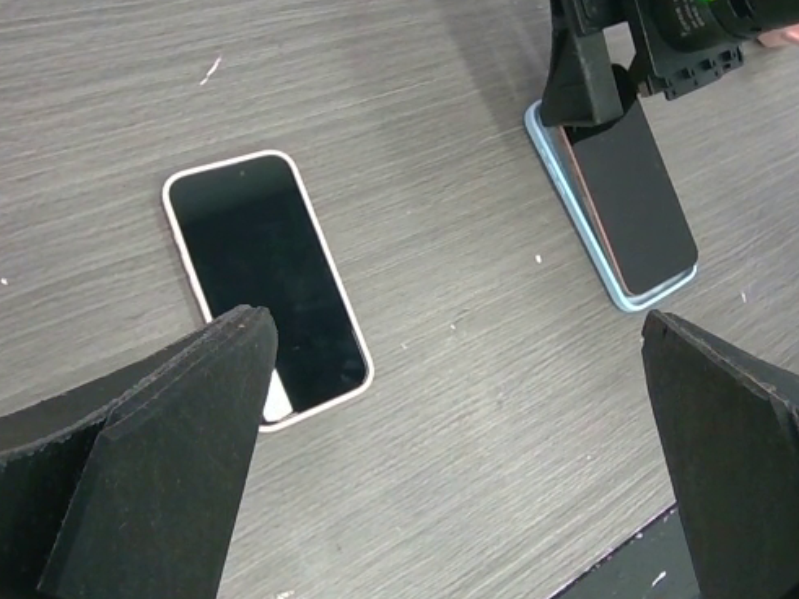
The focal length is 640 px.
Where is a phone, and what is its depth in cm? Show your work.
Location: (244, 223)
Edges: (219, 163), (316, 412)
Size in pixels = sqrt((316 - 219)^2 + (412 - 163)^2) = 267 px
True size: about 14.9 cm
Distance from the camera = focal length * true size / size in pixels = 640 * 14.9 / 267 = 35.7 cm
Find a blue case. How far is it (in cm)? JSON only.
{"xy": [630, 303], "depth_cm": 45.2}
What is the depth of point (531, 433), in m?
0.40
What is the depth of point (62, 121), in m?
0.34
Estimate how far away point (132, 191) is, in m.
0.35
